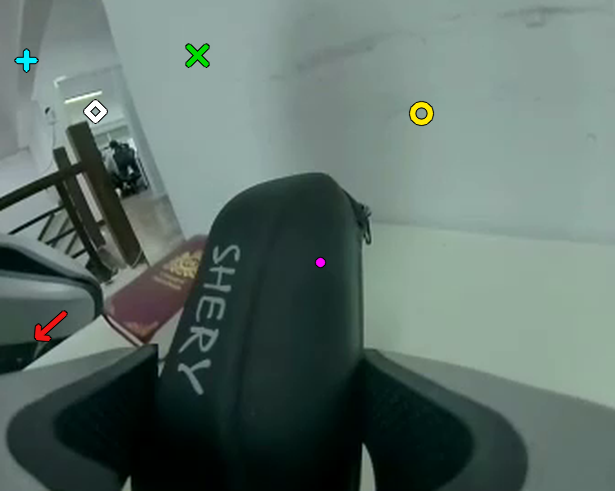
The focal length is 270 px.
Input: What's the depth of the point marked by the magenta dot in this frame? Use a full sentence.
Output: The photo places the point marked by the magenta dot at a depth of 11.0 cm.
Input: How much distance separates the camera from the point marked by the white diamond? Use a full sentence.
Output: The camera is separated from the point marked by the white diamond by 329.2 cm.
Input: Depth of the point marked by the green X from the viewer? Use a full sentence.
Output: The camera is separated from the point marked by the green X by 47.1 cm.
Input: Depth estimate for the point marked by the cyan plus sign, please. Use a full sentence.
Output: The distance between the lens and the point marked by the cyan plus sign is 159.2 cm.
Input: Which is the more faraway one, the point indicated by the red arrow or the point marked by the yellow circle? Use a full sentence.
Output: Seen from the camera, of the point indicated by the red arrow and the point marked by the yellow circle the further one is the point marked by the yellow circle.
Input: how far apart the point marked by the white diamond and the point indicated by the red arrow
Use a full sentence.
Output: Going straight from the point marked by the white diamond to the point indicated by the red arrow covers 504.4 cm.
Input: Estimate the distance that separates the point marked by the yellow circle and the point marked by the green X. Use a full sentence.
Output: The distance separating the point marked by the yellow circle and the point marked by the green X is roughly 46.2 cm.
